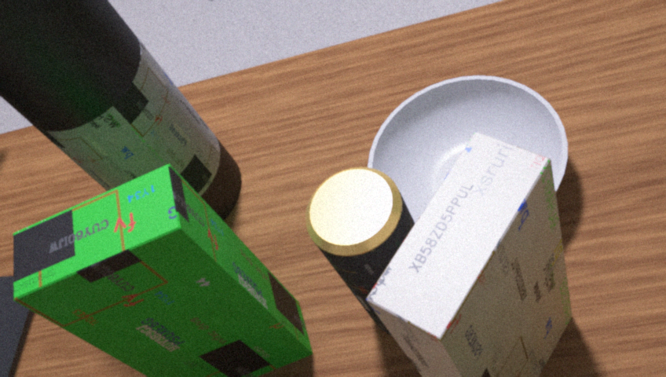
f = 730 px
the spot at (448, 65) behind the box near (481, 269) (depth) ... 294 mm
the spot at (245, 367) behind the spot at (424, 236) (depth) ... 177 mm
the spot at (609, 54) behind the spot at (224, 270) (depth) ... 158 mm
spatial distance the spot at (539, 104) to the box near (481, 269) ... 238 mm
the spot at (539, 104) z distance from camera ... 496 mm
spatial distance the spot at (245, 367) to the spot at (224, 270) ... 124 mm
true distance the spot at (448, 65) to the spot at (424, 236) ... 308 mm
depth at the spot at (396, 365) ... 473 mm
